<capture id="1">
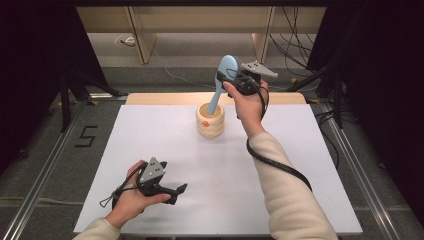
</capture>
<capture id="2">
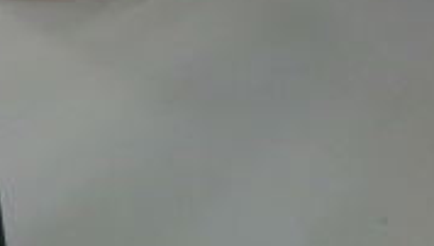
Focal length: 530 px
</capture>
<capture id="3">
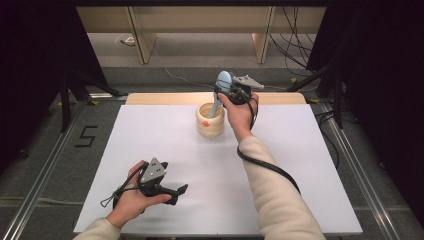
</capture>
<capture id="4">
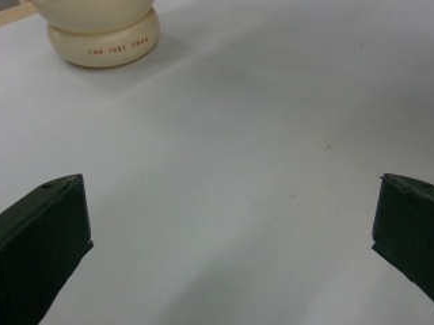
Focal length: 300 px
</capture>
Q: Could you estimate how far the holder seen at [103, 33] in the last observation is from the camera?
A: The distance from the camera to the holder seen at [103, 33] in the last observation comes out to 23.8 cm.
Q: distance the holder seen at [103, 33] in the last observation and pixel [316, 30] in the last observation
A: The vector from the holder seen at [103, 33] in the last observation to pixel [316, 30] in the last observation has a length of 22.7 cm.
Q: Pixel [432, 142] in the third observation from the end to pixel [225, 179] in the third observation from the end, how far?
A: Pixel [432, 142] in the third observation from the end and pixel [225, 179] in the third observation from the end sit about 8.5 cm from each other.
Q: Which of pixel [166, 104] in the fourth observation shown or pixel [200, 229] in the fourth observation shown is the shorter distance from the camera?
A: Between pixel [166, 104] in the fourth observation shown and pixel [200, 229] in the fourth observation shown, the lens is nearest to pixel [200, 229] in the fourth observation shown.
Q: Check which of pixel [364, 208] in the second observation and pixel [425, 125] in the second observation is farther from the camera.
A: As for pixel [364, 208] in the second observation and pixel [425, 125] in the second observation, the farther away is pixel [425, 125] in the second observation.
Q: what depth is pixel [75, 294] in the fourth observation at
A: Pixel [75, 294] in the fourth observation lies at roughly 14.4 cm from the camera.
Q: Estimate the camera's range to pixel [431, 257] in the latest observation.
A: Measured from the camera, pixel [431, 257] in the latest observation is 7.6 cm away.
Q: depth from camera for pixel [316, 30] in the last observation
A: The scene depth at pixel [316, 30] in the last observation is 32.9 cm.
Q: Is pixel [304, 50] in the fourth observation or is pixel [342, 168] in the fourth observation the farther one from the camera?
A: In terms of distance to the camera, between pixel [304, 50] in the fourth observation and pixel [342, 168] in the fourth observation the larger belongs to pixel [304, 50] in the fourth observation.
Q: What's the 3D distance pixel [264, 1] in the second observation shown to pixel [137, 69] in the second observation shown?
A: Pixel [264, 1] in the second observation shown and pixel [137, 69] in the second observation shown are 8.1 cm apart.
